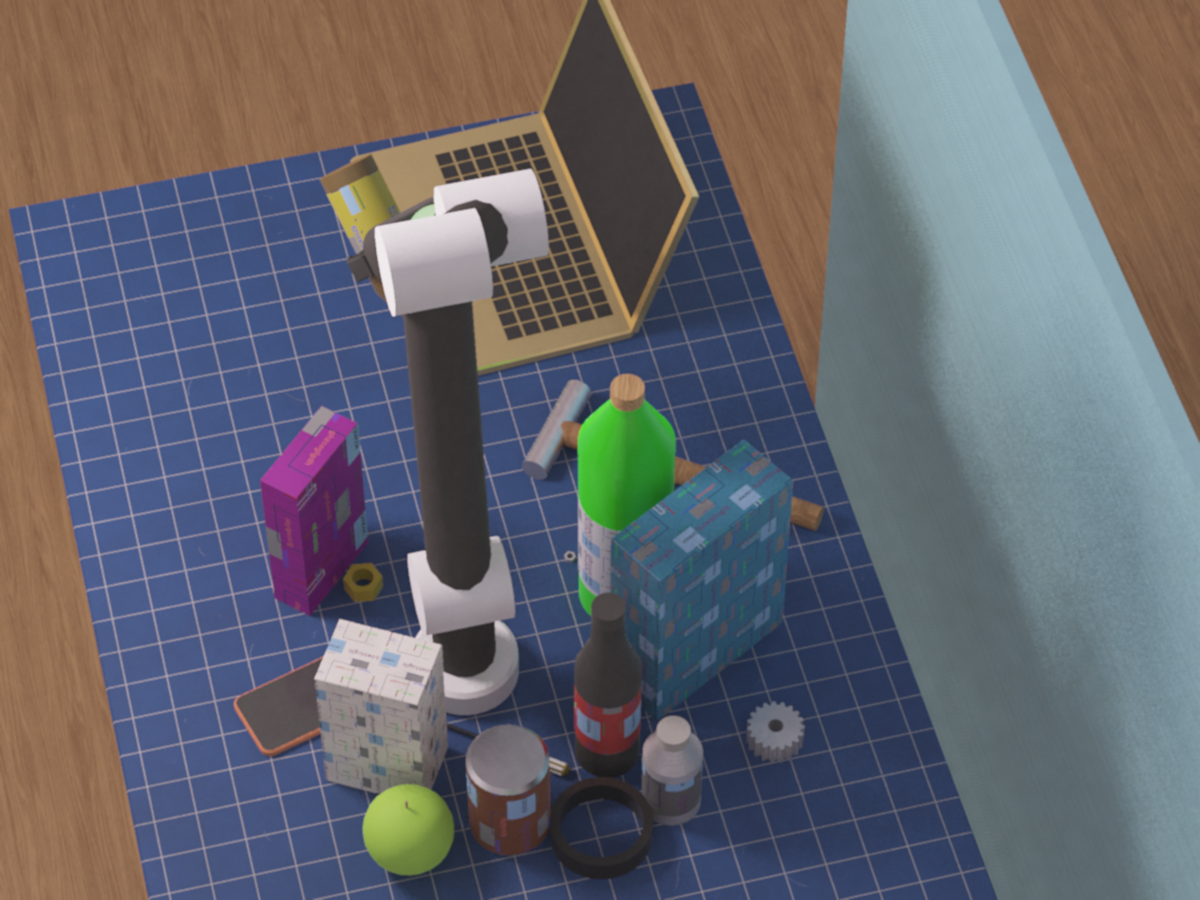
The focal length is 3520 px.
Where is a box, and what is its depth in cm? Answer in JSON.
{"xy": [704, 574], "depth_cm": 314.2}
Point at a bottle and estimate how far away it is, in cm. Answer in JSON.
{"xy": [607, 693], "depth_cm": 311.7}
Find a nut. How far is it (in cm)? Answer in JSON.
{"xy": [359, 574], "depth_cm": 335.6}
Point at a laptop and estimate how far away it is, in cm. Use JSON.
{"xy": [588, 196], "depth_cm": 361.4}
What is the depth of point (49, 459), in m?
4.495
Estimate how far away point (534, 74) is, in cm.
491.0
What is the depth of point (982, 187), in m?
3.374
